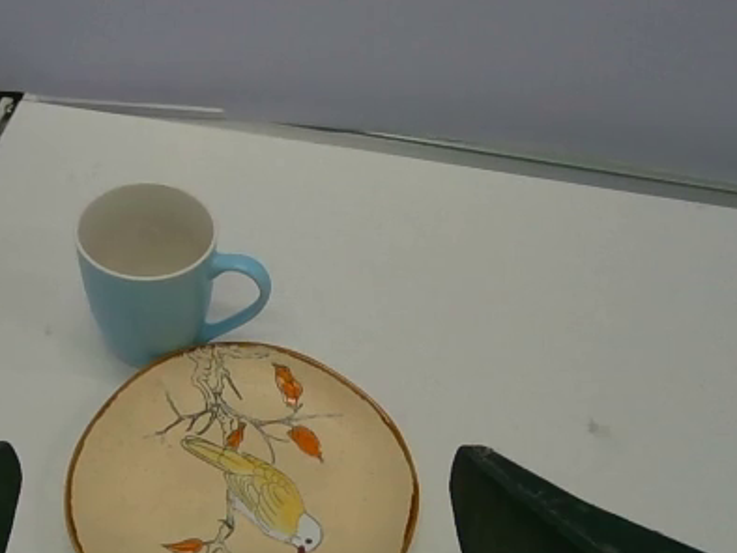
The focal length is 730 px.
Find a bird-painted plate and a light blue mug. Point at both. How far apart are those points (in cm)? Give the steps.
Bird-painted plate: pixel (242, 486), depth ≈ 43.1 cm
Light blue mug: pixel (150, 262), depth ≈ 45.5 cm
Gap across the image ≈ 14.7 cm
Depth gap = 45.5 − 43.1 = 2.4 cm
Straight-line distance = √(gap across the image² + depth gap²) = √(14.7² + 2.4²) = 14.9 cm
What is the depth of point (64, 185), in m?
0.585
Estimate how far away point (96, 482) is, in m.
0.416
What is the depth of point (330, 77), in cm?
63.5
